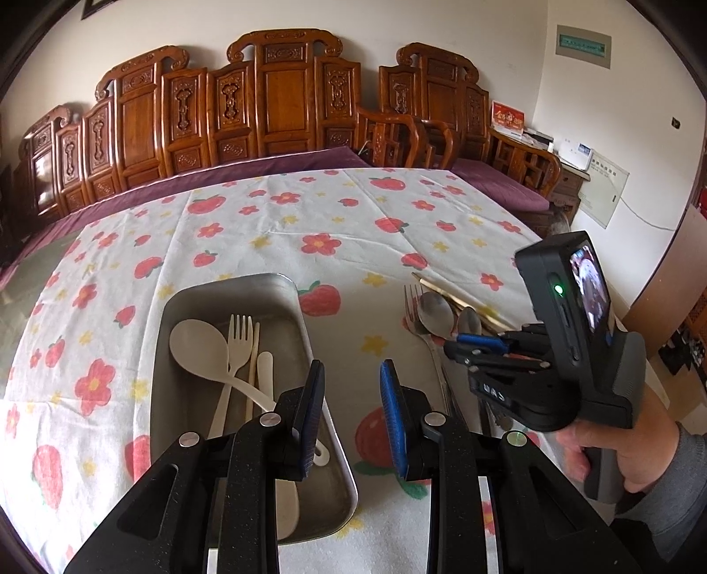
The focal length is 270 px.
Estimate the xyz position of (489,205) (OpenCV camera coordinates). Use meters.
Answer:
(0.314, -0.218, 0.543)

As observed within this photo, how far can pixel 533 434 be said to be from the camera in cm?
18.9

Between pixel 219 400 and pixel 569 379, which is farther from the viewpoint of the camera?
pixel 219 400

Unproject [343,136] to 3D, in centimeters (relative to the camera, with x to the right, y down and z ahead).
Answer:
(-4.5, -76.6, 110.6)

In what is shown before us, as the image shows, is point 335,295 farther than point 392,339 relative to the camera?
Yes

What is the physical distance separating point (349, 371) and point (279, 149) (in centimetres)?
115.3

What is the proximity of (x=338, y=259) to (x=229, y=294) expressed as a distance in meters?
0.155

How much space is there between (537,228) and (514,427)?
1203 millimetres

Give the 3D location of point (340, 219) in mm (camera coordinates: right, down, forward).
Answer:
(-20, -131, 423)

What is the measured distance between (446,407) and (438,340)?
0.073 meters

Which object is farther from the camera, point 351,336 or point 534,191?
point 534,191

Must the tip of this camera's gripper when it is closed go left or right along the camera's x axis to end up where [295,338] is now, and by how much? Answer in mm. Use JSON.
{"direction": "left", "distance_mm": 54}

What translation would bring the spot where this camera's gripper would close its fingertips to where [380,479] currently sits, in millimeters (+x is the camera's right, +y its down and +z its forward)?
(20, 97, 37)

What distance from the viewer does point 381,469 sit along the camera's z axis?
174 millimetres

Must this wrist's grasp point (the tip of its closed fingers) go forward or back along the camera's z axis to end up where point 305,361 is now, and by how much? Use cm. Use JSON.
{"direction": "forward", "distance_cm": 10.3}

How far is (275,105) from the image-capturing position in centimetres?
93.7

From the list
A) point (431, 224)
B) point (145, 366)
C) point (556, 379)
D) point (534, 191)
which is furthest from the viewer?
point (534, 191)

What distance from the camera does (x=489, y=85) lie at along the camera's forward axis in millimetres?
1124

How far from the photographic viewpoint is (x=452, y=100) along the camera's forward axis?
3.661 ft

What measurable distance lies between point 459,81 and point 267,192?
1.377 meters

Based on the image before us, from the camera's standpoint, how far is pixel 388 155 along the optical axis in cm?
87.5

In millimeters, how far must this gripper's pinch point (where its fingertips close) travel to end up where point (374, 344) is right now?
128

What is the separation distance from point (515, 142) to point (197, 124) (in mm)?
1568

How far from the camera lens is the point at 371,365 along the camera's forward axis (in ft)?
0.788

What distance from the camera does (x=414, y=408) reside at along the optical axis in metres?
0.088

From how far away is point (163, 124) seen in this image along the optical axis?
2.597ft

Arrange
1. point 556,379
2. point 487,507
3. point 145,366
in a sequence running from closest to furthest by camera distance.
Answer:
point 556,379 → point 487,507 → point 145,366
